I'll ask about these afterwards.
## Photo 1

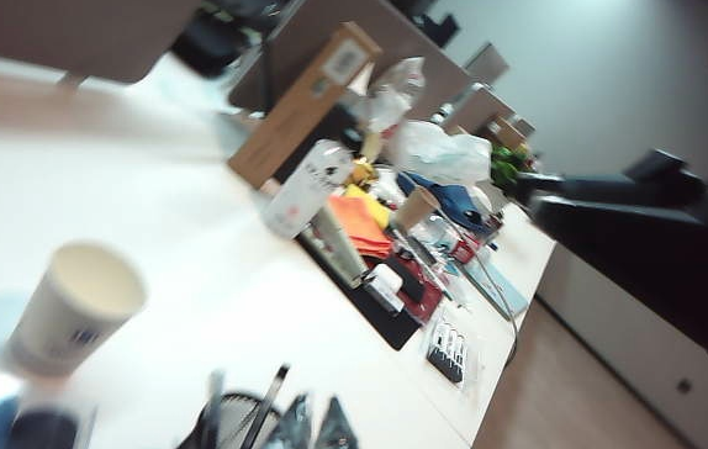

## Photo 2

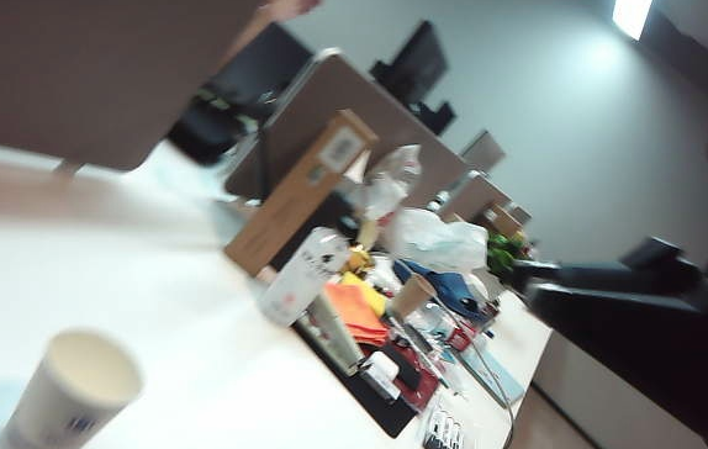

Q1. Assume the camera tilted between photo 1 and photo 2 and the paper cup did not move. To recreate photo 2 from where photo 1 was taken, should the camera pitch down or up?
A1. Up.

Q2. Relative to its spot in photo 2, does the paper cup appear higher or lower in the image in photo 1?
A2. Higher.

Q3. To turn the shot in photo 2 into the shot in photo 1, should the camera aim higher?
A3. No.

